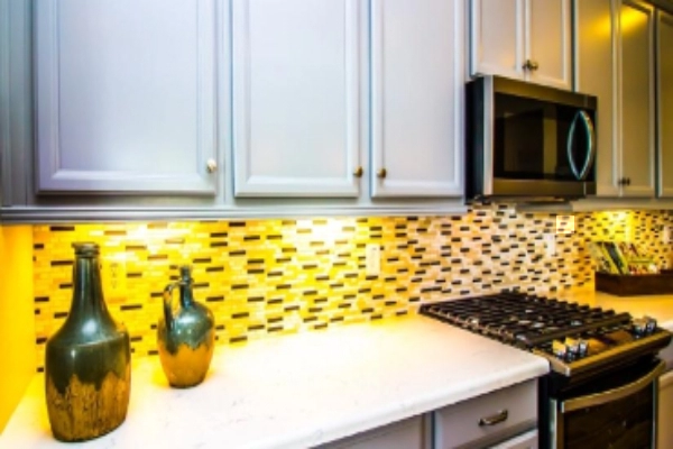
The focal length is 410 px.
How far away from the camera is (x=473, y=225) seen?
1888 millimetres

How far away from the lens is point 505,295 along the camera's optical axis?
1933 mm

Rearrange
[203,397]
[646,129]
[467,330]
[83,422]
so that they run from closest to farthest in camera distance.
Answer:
[83,422] < [203,397] < [467,330] < [646,129]

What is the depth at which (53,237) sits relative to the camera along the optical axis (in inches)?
44.5

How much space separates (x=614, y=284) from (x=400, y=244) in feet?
4.17

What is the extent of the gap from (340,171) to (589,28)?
1.39 metres

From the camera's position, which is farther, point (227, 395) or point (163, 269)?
point (163, 269)

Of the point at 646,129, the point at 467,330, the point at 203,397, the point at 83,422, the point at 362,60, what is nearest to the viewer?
the point at 83,422

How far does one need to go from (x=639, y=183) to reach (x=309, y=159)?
5.70ft

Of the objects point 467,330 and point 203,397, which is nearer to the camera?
point 203,397

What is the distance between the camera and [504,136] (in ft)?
4.65

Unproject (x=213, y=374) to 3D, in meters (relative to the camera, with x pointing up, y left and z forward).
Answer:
(-0.42, 0.34, 1.15)

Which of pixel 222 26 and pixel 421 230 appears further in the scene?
pixel 421 230

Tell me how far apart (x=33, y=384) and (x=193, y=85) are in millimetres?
875

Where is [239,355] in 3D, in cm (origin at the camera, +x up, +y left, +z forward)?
(-41, 31, 129)

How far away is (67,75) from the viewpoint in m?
0.88

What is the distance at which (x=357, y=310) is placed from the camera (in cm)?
162

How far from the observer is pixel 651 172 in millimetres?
2018

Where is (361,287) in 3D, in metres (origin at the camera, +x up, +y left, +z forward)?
(-0.25, -0.10, 1.63)

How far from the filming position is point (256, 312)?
1.42 meters

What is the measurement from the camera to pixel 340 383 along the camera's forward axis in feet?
3.54

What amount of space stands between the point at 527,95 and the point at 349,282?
0.94 meters

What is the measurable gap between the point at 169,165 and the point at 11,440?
2.12 feet
